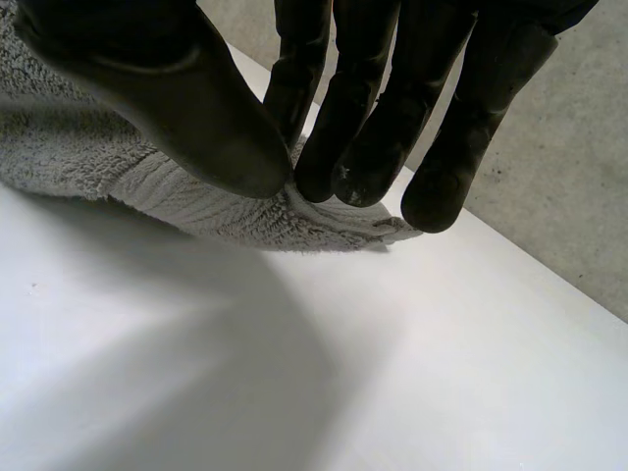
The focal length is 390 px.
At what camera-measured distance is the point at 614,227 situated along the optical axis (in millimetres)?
541

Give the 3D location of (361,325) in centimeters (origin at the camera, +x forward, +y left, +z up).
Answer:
(24.2, -3.2, -5.8)

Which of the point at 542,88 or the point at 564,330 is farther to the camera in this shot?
the point at 542,88

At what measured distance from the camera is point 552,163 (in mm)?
567

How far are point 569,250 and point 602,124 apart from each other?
0.184 m

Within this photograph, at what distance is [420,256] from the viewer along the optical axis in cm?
38.0

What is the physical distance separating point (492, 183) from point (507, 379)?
0.416 metres

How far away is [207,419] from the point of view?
0.487 ft

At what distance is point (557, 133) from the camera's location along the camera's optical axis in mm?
556

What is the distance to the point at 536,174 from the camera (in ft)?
1.904

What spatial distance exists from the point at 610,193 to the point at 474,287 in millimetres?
317

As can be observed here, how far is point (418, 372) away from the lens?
0.763 ft

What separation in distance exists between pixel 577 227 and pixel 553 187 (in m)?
0.067

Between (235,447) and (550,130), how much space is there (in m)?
0.608

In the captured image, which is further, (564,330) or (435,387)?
(564,330)

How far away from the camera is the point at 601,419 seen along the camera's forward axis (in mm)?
289

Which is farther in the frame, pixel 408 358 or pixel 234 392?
pixel 408 358

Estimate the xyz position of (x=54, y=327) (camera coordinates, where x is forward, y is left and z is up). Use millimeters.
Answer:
(152, 101, -38)

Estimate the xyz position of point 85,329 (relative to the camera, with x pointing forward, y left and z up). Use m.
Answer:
(0.156, 0.092, -0.040)

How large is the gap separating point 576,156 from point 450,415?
0.499 metres

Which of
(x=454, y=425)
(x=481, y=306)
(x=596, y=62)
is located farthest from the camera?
(x=596, y=62)

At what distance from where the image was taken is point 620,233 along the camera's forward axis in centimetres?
53.9

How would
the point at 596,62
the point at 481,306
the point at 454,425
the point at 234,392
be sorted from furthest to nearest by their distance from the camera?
the point at 596,62 → the point at 481,306 → the point at 454,425 → the point at 234,392
